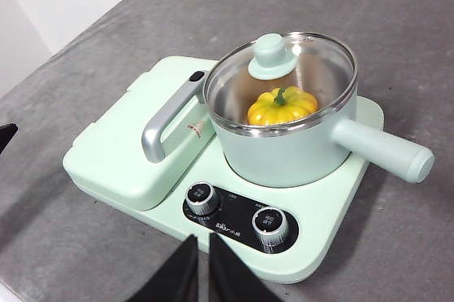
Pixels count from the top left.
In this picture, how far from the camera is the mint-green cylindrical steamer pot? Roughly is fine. 35 cm.
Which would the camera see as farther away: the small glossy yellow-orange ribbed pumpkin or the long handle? The small glossy yellow-orange ribbed pumpkin.
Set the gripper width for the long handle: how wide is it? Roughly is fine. 3 cm.
